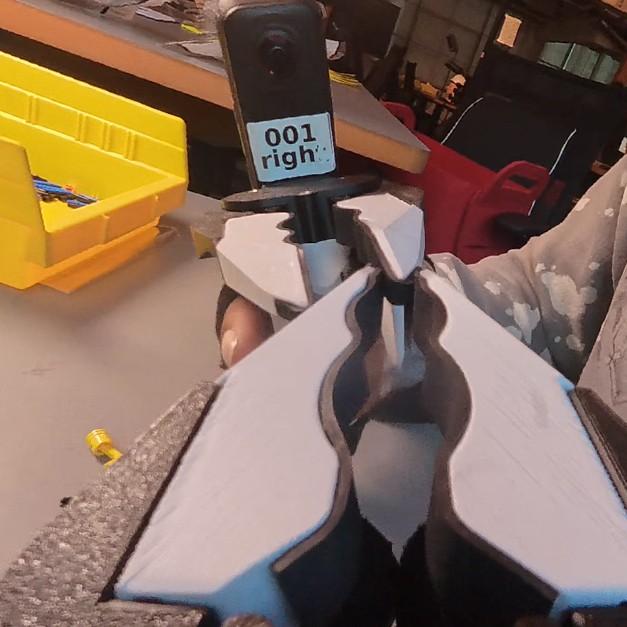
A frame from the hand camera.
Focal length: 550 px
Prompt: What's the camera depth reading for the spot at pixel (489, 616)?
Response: about 68 millimeters

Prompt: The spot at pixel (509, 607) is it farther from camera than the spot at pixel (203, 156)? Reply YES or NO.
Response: NO

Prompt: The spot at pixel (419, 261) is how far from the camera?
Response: about 161 millimeters

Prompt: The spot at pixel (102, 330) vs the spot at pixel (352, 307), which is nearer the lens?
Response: the spot at pixel (352, 307)

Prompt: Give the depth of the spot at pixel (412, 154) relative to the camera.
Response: about 681 millimeters

